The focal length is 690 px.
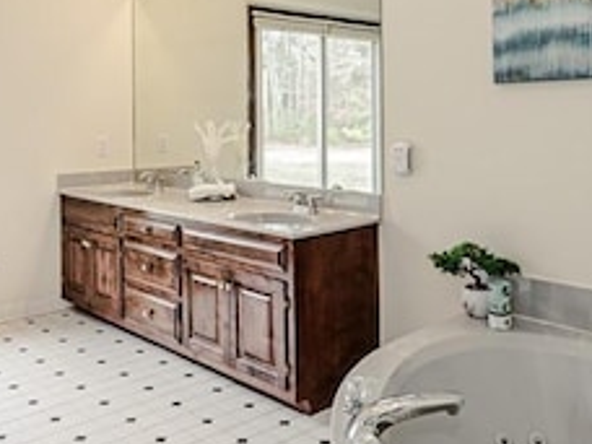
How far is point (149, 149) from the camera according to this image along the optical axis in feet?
15.4

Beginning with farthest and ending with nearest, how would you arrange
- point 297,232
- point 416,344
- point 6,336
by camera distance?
point 6,336, point 297,232, point 416,344

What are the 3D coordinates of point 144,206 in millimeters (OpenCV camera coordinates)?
(-852, -108, 3868)

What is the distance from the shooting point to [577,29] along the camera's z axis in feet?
7.83

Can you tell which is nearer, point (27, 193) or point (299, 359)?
point (299, 359)

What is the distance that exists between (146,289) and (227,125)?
1.04 metres

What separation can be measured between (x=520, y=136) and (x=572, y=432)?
102cm

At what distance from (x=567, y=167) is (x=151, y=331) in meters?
2.38

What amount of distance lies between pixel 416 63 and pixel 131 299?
6.95 feet

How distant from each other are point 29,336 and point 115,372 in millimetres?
841

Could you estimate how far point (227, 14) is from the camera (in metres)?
3.93

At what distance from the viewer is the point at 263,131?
3900 mm

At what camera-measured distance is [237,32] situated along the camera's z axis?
12.8ft

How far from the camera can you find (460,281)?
2924mm

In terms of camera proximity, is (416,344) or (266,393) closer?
(416,344)

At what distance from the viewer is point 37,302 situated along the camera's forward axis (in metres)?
4.50

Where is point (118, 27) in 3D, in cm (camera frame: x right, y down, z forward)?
(-123, -136, 460)

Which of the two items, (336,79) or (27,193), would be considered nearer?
(336,79)

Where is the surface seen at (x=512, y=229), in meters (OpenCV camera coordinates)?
(0.83, 0.01, 2.72)

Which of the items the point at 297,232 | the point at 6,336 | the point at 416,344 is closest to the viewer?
the point at 416,344

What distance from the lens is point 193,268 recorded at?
354cm

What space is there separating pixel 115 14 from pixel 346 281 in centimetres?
263

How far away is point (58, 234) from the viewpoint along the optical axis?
14.9 ft
